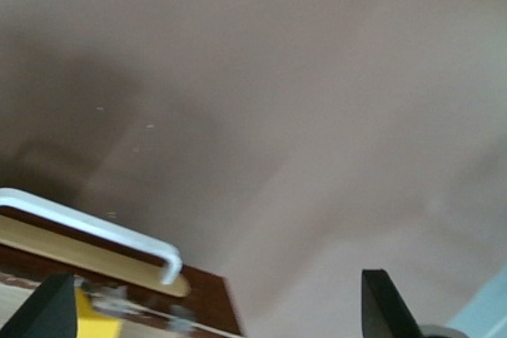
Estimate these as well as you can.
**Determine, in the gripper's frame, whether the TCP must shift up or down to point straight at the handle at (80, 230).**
down

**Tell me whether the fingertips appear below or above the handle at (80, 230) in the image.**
below

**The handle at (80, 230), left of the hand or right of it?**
left

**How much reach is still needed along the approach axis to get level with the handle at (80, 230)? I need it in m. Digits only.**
0.239

